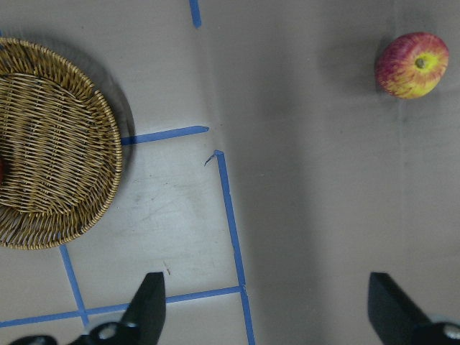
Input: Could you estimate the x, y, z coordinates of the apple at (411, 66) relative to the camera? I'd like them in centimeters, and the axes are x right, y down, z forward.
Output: (19.0, -11.2, 35.4)
